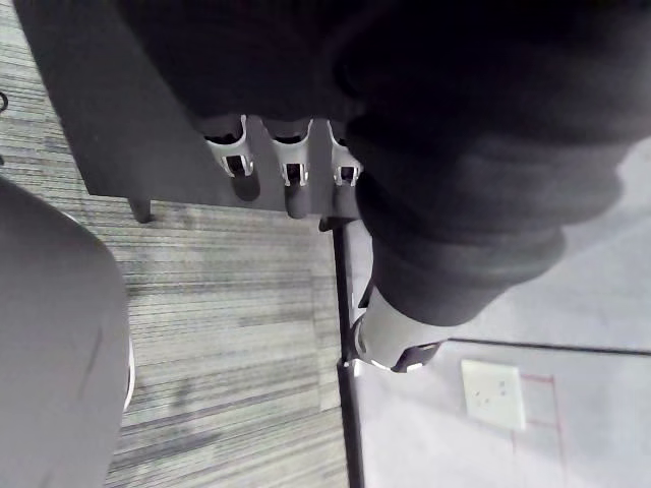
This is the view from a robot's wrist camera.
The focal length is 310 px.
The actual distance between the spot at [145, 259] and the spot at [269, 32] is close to 0.615 metres.
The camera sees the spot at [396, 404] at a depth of 0.678 metres.
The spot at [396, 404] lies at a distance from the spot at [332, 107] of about 0.716 metres.
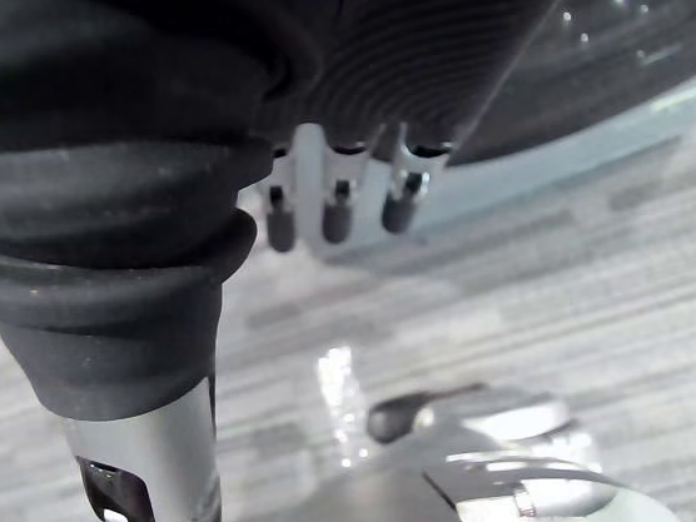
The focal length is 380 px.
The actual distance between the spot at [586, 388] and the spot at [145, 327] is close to 0.637 metres.
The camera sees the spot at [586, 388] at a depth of 0.549 metres.
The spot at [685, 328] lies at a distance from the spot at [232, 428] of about 0.686 metres.
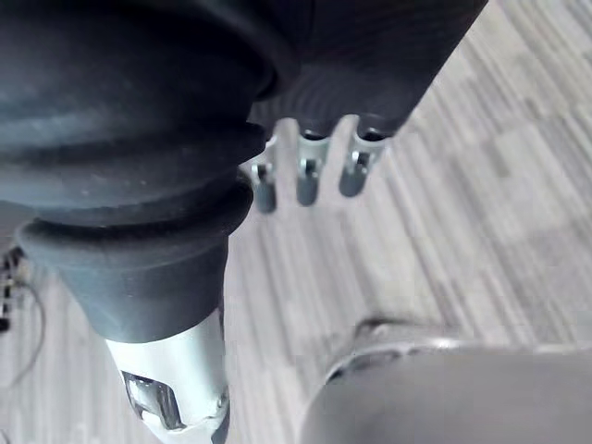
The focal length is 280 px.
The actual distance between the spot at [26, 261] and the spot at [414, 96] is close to 1.431 metres.
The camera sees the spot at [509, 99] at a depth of 0.630 metres.
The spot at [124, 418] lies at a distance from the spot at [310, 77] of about 0.943 metres.
